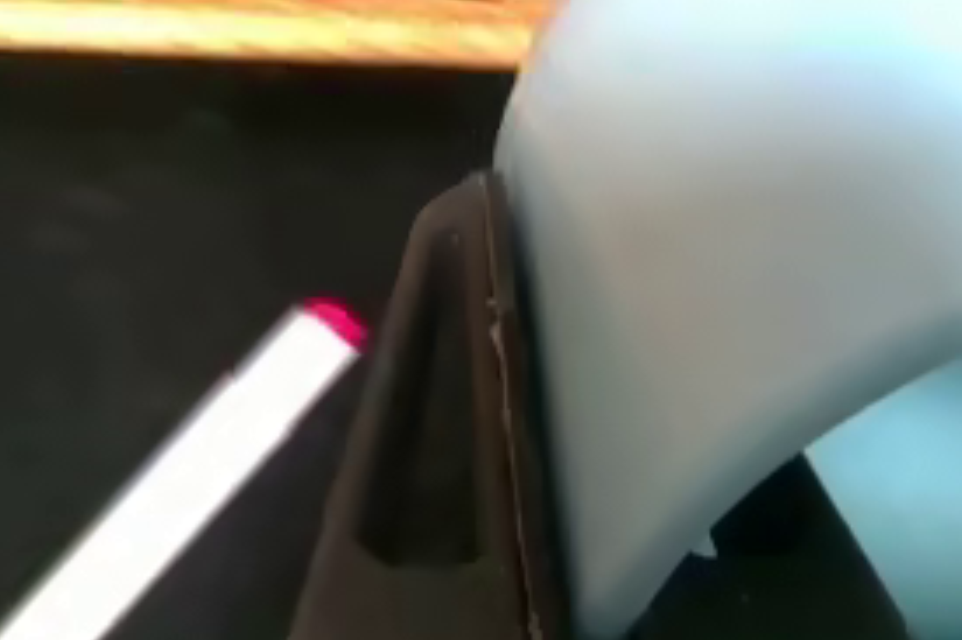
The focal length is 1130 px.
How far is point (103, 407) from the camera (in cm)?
26.2
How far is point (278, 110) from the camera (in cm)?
25.7
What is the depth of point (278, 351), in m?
0.264
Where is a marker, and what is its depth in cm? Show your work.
Position in the image: (243, 417)
Opposite edges: (89, 526), (151, 582)
Apparent span = √((151 − 89)² + (582 − 526)²) = 84 px
Real span ≈ 2.0 cm
Distance = focal length × real span ÷ apparent span = 1130 × 2.0 ÷ 84 = 26.9 cm
